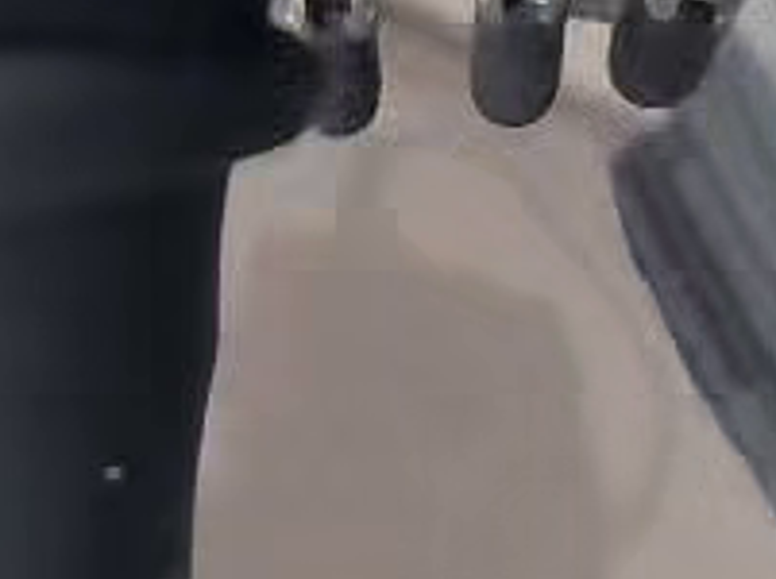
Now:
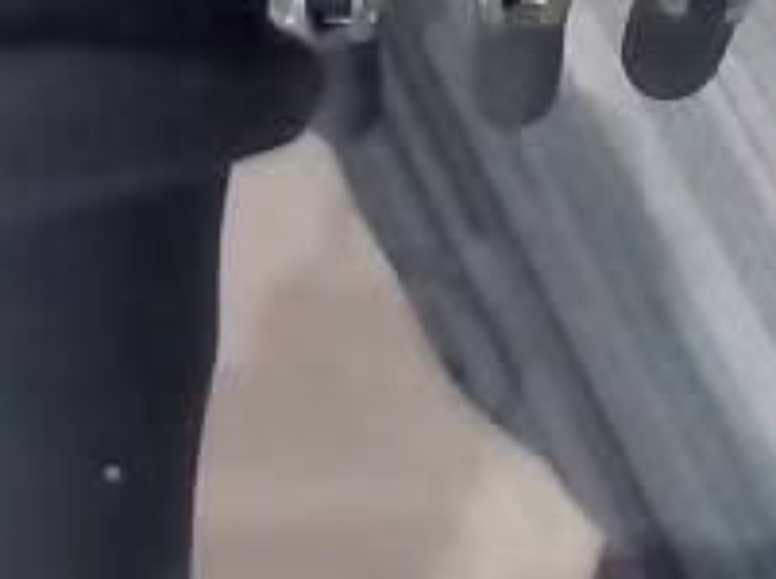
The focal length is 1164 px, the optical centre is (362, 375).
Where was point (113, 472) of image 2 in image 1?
on the gripper
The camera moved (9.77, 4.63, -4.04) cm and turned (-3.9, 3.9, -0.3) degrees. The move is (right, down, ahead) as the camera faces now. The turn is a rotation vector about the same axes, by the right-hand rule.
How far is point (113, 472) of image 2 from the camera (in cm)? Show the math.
In image 1: it moves with the camera, so can't triangulate
Estimated depth ≈ 5.8 cm
